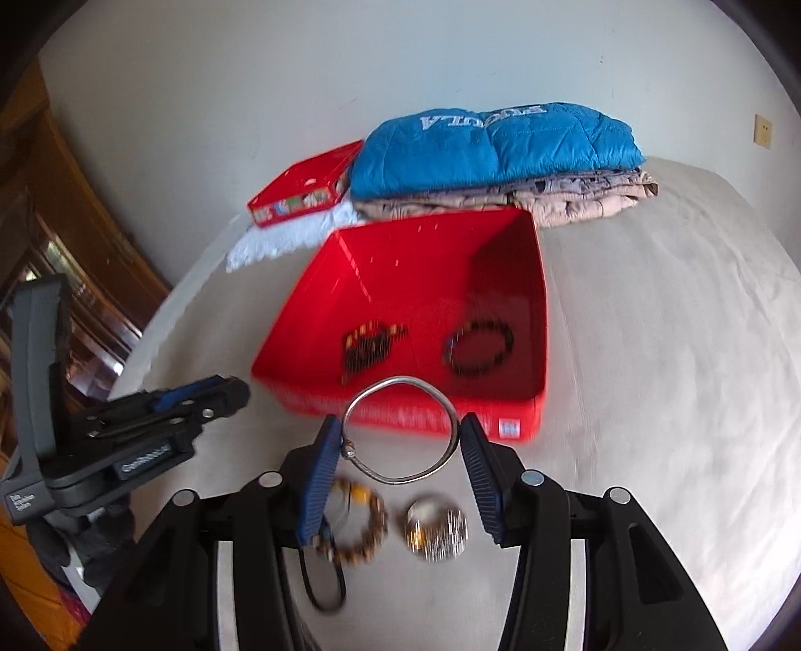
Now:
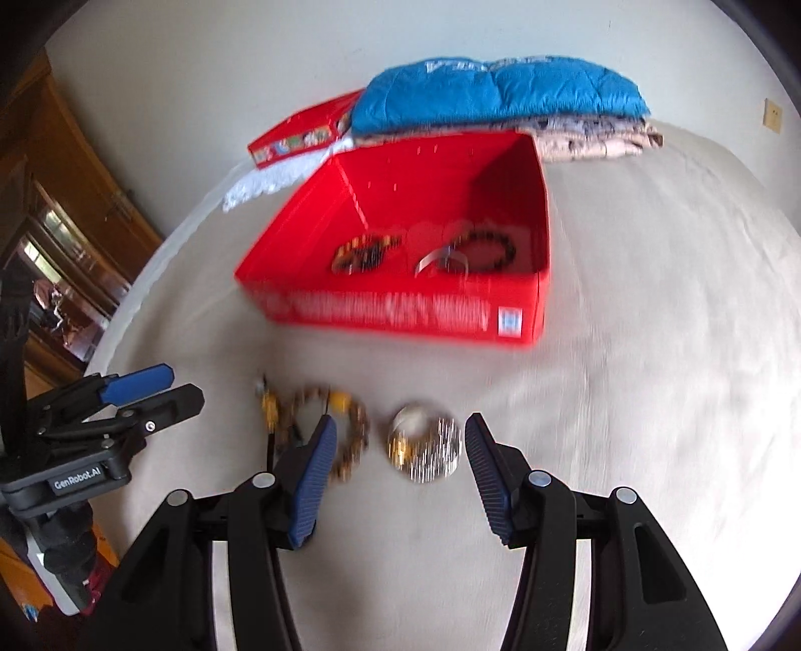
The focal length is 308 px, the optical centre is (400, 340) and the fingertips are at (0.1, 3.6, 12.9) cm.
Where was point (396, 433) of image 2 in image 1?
[411, 522]
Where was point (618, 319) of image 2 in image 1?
[608, 405]
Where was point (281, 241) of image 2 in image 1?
[291, 330]
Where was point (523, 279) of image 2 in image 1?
[521, 403]
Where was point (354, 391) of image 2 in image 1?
[373, 486]
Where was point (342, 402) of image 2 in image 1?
[363, 495]
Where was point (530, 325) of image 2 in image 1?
[528, 428]
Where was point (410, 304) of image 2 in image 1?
[420, 414]
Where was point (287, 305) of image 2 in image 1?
[303, 402]
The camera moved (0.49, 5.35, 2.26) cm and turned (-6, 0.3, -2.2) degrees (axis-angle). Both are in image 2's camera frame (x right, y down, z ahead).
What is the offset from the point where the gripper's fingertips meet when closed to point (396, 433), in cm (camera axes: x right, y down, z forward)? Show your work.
Same point in image 1: (411, 522)
Lens distortion: too large to triangulate
Depth by eye ≈ 19.2 cm
Right of the camera ≈ -0.3 cm
Down from the camera ≈ 6.0 cm
From the fingertips = (right, down, depth) - fingertips = (-0.3, 6.0, 19.2) - (0.1, 3.6, 12.9) = (-0.4, 2.4, 6.3) cm
Is that point where the fingertips would close? no
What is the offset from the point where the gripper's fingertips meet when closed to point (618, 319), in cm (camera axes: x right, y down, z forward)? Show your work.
Same point in image 1: (608, 405)
Lens distortion: too large to triangulate
Depth by eye ≈ 18.8 cm
Right of the camera ≈ 16.3 cm
Down from the camera ≈ -1.6 cm
From the fingertips = (right, down, depth) - fingertips = (16.3, -1.6, 18.8) - (0.1, 3.6, 12.9) = (16.2, -5.2, 5.9) cm
Is that point where the fingertips would close? no
